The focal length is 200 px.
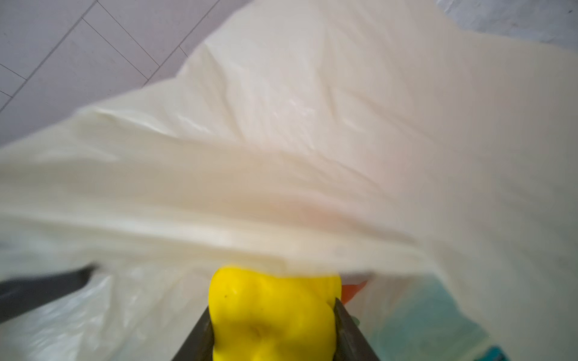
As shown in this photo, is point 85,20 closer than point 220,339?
No

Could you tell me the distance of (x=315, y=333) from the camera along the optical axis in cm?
7.2

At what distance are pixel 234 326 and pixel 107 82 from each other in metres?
0.550

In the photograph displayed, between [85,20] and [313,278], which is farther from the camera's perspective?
[85,20]

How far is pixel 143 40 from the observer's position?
1.379ft

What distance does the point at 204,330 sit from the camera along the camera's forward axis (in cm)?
7.1

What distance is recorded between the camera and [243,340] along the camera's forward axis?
0.073m

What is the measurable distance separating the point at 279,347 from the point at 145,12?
1.866 ft

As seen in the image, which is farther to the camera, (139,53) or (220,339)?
(139,53)

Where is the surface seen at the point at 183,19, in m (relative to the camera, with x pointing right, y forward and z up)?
(-0.208, 0.440, 0.351)

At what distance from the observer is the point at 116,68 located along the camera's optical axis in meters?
0.417

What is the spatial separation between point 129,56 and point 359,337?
1.891 feet

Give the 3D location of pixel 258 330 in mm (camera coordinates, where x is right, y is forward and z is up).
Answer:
(-7, 72, -46)

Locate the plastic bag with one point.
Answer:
(312,140)

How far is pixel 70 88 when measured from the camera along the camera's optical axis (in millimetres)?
392

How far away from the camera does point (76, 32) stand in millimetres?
360

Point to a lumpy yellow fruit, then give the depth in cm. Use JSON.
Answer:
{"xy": [268, 331], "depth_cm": 7.2}

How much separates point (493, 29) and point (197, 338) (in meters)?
0.393

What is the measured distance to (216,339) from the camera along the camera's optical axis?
0.073 metres
